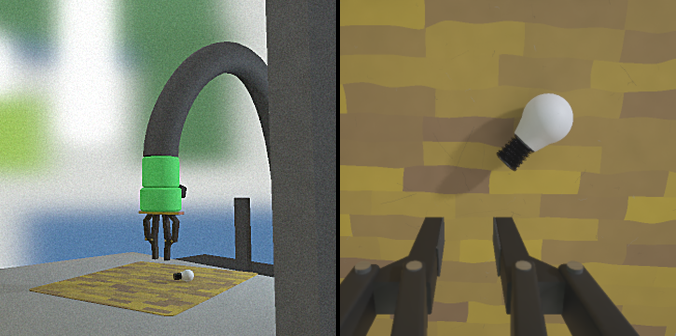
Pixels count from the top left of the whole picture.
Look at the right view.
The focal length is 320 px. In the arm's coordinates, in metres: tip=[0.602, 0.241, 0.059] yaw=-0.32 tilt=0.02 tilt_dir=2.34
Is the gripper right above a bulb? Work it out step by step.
Bulb: pixel (537, 129)
Spot straight below the gripper: (470, 189)
Error right in the picture ≈ 0.031 m
Error up in the picture ≈ 0.037 m
Picture right, in the arm's axes = (cos(yaw), sin(yaw)) = (cos(-0.32), sin(-0.32)) = (0.949, -0.315)
Picture up, in the arm's axes = (-sin(yaw), cos(yaw)) = (0.315, 0.949)
Move = error right × picture right + error up × picture up = 0.031 × (0.949, -0.315) + 0.037 × (0.315, 0.949) = (0.041, 0.025) m
Goal = tip + move = (0.602, 0.241) + (0.041, 0.025) = (0.643, 0.266) m
Length of the move = √(0.041² + 0.025²) = 0.048 m
Lined up (within 0.02 m)? 0.048 ≥ 0.02, so no
